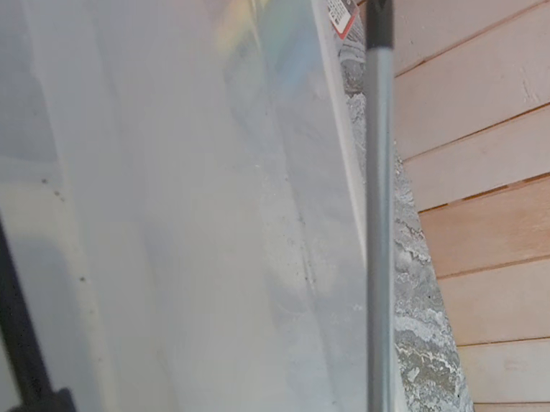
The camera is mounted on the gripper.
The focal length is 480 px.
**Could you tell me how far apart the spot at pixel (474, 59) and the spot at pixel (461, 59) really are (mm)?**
11 mm.

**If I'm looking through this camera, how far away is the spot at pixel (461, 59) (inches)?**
16.0 in.

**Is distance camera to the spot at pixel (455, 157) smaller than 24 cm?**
No.

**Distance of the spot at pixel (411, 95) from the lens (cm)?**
44.6 cm.

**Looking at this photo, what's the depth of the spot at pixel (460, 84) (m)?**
0.411 m.

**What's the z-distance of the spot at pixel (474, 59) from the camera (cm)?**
39.9 cm.

